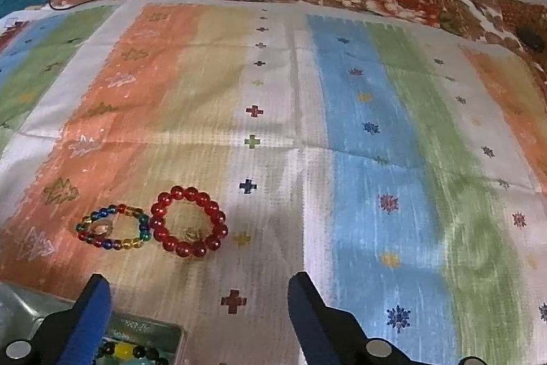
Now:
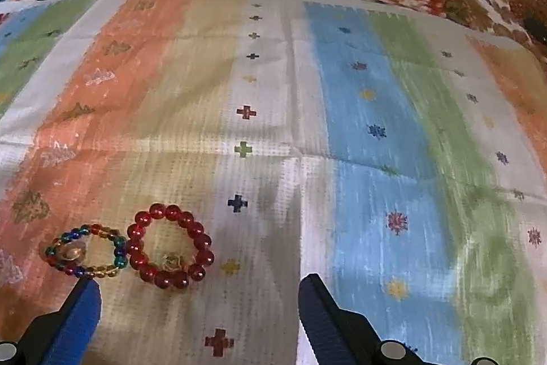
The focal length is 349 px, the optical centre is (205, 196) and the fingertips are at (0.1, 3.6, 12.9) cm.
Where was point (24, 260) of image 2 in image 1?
[55, 235]
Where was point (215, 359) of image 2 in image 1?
[230, 316]
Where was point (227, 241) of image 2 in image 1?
[239, 218]
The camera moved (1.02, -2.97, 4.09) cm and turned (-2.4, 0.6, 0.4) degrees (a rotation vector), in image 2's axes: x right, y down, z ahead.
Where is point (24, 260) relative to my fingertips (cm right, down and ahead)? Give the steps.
In image 1: (55, 235)
Lens distortion: too large to triangulate
Depth ≈ 26.8 cm
Right of the camera ≈ -15.6 cm
Down from the camera ≈ 5.4 cm
Offset = (right, down, depth) - fingertips = (-15.6, 5.4, 26.8) - (0.1, 3.6, 12.9) = (-15.7, 1.8, 13.9) cm
Between the fingers? no
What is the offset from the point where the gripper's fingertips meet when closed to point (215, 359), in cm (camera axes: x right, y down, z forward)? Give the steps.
In image 1: (230, 316)
Lens distortion: too large to triangulate
Depth ≈ 21.7 cm
Right of the camera ≈ 0.7 cm
Down from the camera ≈ 11.0 cm
Offset = (right, down, depth) - fingertips = (0.7, 11.0, 21.7) - (0.1, 3.6, 12.9) = (0.6, 7.4, 8.8) cm
Between the fingers? no
